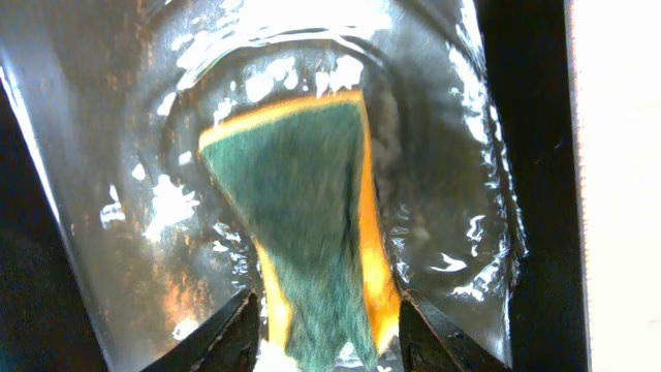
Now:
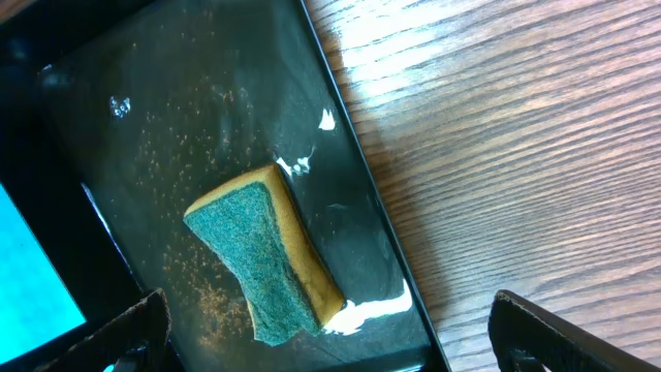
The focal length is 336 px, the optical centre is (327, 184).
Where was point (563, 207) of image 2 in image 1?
out of view
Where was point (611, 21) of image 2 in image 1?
out of view
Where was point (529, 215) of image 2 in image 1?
out of view
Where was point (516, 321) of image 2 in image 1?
on the gripper
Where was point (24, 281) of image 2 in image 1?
out of view
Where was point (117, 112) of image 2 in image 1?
out of view
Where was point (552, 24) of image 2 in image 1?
out of view
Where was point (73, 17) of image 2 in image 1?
out of view
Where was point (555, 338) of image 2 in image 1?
on the gripper
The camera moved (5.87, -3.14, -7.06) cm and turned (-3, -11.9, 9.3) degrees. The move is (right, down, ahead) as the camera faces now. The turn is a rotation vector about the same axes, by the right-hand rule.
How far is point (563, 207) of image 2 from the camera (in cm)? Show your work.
In image 1: out of view, so can't triangulate
Depth ≈ 17.4 cm
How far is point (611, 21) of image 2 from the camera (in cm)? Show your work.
In image 1: out of view, so can't triangulate
Depth ≈ 15.1 cm
